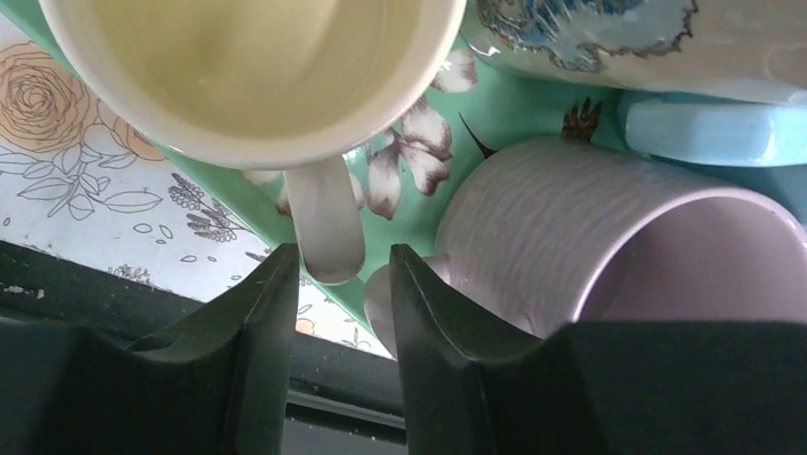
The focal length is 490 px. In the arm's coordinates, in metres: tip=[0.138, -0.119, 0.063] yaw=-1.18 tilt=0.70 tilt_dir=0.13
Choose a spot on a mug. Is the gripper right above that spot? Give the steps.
Mug: at (588, 234)
Where the gripper would land: (346, 247)
Gap right in the image ≈ 0.063 m
Gap up in the image ≈ 0.008 m
Image right, in the arm's axes = (cos(yaw), sin(yaw)) = (cos(-1.18), sin(-1.18)) = (0.381, -0.925)
Image up, in the arm's axes = (-sin(yaw), cos(yaw)) = (0.925, 0.381)
Move = gap right * image right + gap up * image up = 0.063 * (0.381, -0.925) + 0.008 * (0.925, 0.381) = (0.031, -0.055) m
New position = tip + move = (0.138, -0.119) + (0.031, -0.055) = (0.169, -0.174) m
Distance to move = sqrt(0.031^2 + (-0.055)^2) = 0.063 m
Lined up (within 0.02 m)? 0.063 >= 0.02, so no
